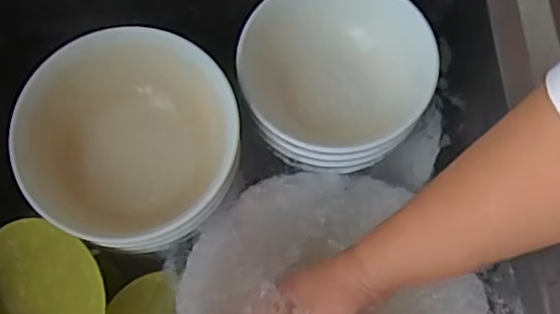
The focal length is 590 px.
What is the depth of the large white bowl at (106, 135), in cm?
55.5
